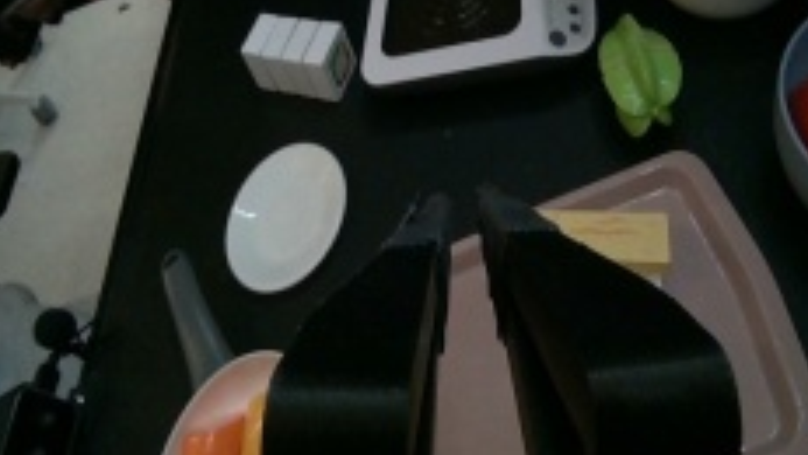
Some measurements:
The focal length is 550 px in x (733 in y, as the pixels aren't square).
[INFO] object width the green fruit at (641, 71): 4.9 centimeters
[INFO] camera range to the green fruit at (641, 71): 36.0 centimeters
